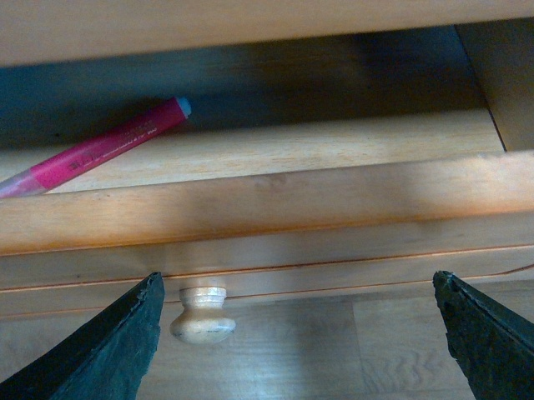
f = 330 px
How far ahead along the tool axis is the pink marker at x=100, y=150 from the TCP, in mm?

104

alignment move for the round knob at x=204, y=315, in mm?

left 29; down 18

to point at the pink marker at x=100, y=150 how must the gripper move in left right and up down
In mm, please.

left 104; up 1

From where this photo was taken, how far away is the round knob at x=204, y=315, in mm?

111

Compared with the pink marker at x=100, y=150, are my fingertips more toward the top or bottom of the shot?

bottom

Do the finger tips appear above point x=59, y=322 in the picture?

yes

